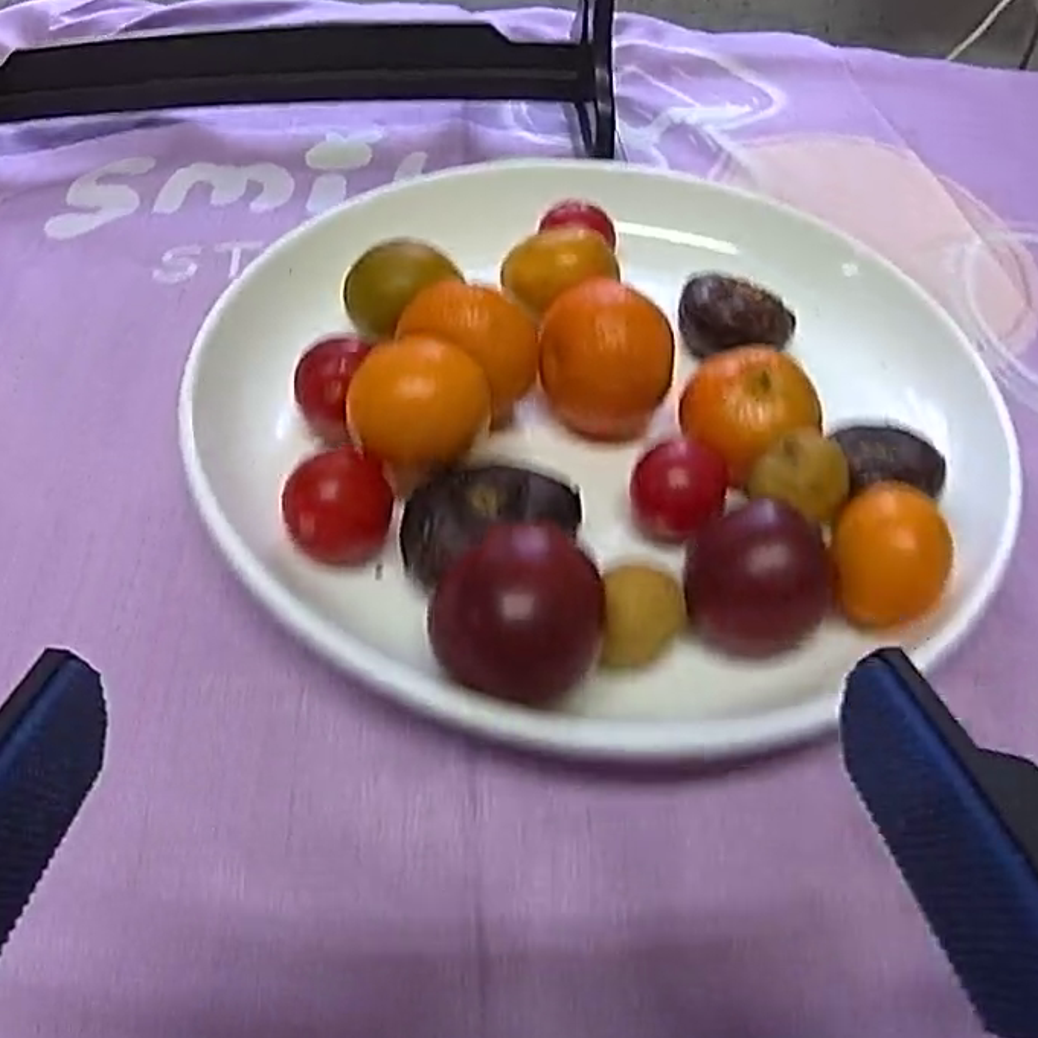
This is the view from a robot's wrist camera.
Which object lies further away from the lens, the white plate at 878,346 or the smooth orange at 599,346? That would be the white plate.
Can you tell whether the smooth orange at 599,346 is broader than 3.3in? No.
